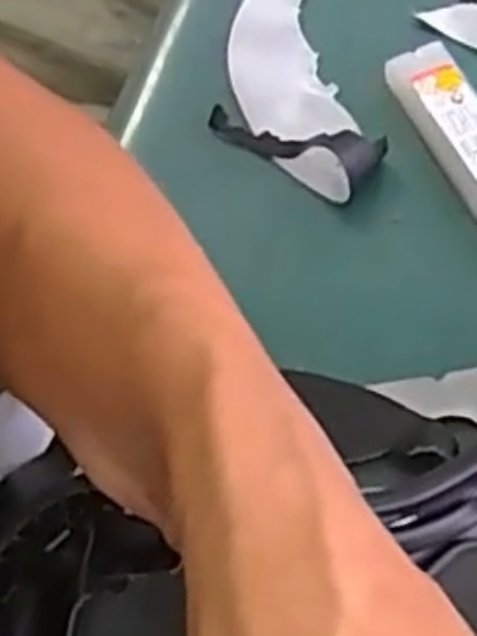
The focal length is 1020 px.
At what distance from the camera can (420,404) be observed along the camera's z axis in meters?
0.336

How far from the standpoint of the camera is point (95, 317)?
24.5cm

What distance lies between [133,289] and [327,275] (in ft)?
0.497

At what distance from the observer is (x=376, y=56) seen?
0.406 meters

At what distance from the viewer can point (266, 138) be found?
394mm

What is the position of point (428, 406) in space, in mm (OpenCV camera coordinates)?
(63, 29, 335)

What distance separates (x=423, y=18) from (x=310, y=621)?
297mm

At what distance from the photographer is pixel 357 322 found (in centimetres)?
37.5

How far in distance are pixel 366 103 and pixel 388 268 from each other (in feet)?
0.242

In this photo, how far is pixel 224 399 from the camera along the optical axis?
8.76 inches

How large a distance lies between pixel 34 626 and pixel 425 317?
0.177 meters

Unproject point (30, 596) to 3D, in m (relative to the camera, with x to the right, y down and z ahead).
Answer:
(-0.050, 0.067, 0.255)

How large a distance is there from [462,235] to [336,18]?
0.390 feet

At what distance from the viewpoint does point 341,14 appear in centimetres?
42.3

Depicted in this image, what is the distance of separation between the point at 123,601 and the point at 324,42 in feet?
0.816

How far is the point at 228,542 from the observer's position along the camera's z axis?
201mm

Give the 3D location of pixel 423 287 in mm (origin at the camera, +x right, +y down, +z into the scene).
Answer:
(68, -11, 367)

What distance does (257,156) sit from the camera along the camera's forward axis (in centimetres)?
39.6
